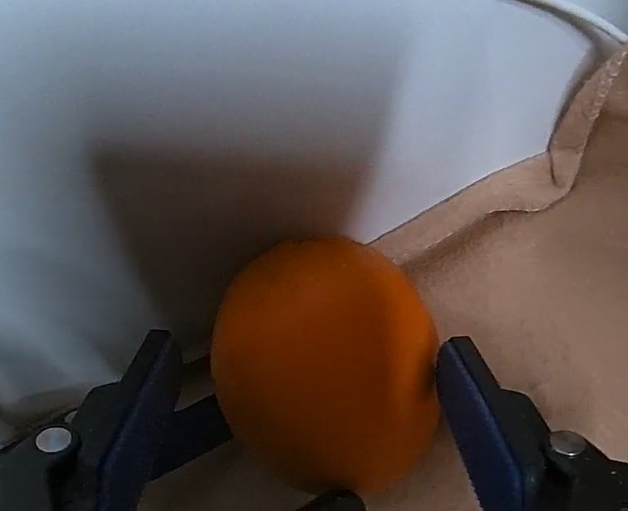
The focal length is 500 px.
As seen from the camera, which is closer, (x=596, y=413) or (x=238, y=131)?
(x=238, y=131)

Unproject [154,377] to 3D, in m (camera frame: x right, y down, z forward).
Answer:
(-0.032, 0.025, 0.096)

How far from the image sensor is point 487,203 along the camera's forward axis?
13.9 cm

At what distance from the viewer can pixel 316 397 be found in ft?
0.35

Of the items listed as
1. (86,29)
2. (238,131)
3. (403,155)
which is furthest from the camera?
(403,155)

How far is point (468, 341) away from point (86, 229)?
9.0 cm

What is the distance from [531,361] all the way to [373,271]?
5.9cm

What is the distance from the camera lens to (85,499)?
64 millimetres

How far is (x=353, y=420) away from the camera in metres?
0.11

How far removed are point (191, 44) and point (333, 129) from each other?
0.04 meters

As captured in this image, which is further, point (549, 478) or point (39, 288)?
point (39, 288)

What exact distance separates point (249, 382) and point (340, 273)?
3.2 centimetres

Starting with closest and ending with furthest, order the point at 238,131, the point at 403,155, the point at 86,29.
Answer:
1. the point at 86,29
2. the point at 238,131
3. the point at 403,155

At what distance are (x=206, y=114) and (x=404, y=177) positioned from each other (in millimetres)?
56

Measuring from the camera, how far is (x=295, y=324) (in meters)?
0.11

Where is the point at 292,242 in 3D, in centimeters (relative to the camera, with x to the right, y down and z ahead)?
(-0.6, -0.3, 12.8)

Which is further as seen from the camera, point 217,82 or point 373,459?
point 373,459

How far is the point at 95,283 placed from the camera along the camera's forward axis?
122 mm

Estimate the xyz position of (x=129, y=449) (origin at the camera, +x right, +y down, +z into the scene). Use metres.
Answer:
(-0.032, 0.035, 0.079)

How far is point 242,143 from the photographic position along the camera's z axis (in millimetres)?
99

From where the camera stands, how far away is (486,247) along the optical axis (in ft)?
0.49

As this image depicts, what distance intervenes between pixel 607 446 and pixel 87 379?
17.2cm

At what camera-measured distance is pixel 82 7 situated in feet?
0.21
